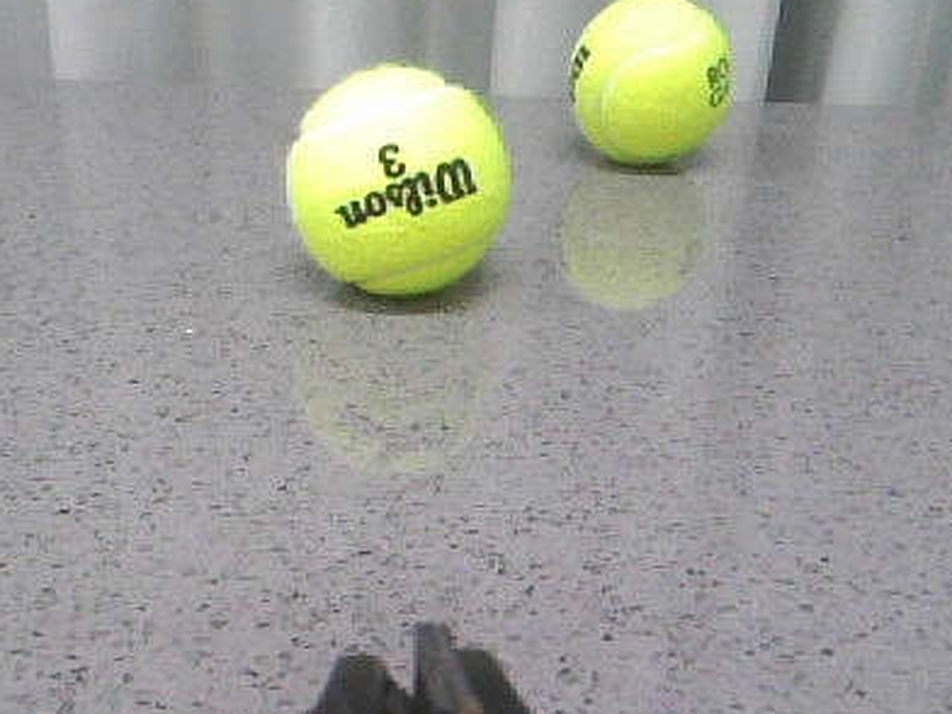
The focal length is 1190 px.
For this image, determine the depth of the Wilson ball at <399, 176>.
34.3 cm
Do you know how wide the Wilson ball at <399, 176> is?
6.8 cm
